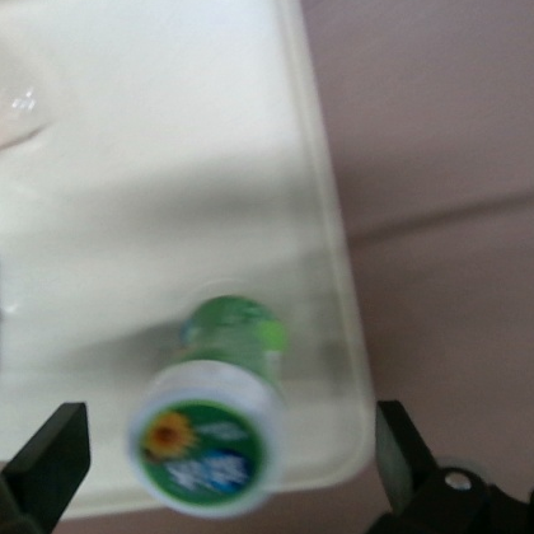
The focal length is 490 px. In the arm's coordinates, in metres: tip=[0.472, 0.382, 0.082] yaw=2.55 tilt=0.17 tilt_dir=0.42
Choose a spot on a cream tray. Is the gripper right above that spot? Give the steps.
Cream tray: at (173, 160)
Where the gripper would land: (242, 385)
Gap right in the picture ≈ -0.040 m
Gap up in the picture ≈ 0.067 m
Picture right, in the arm's axes = (cos(yaw), sin(yaw)) = (cos(2.55), sin(2.55)) = (-0.830, 0.558)
Picture up, in the arm's axes = (-sin(yaw), cos(yaw)) = (-0.558, -0.830)
Move = gap right × picture right + gap up × picture up = -0.040 × (-0.830, 0.558) + 0.067 × (-0.558, -0.830) = (-0.004, -0.078) m
Goal = tip + move = (0.472, 0.382) + (-0.004, -0.078) = (0.468, 0.304) m
Distance to move = √((-0.004)² + (-0.078)²) = 0.078 m
Lined up (within 0.02 m)? 0.078 ≥ 0.02, so no
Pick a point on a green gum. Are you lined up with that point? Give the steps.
Green gum: at (207, 432)
Where the gripper would land: (242, 385)
Gap right in the picture ≈ -0.011 m
Gap up in the picture ≈ -0.014 m
Picture right, in the arm's axes = (cos(yaw), sin(yaw)) = (cos(2.55), sin(2.55)) = (-0.830, 0.558)
Picture up, in the arm's axes = (-sin(yaw), cos(yaw)) = (-0.558, -0.830)
Move = gap right × picture right + gap up × picture up = -0.011 × (-0.830, 0.558) + (-0.014) × (-0.558, -0.830) = (0.017, 0.005) m
Goal = tip + move = (0.472, 0.382) + (0.017, 0.005) = (0.489, 0.387) m
Distance to move = √(0.017² + 0.005²) = 0.018 m
Lined up (within 0.02 m)? 0.018 < 0.02, so yes
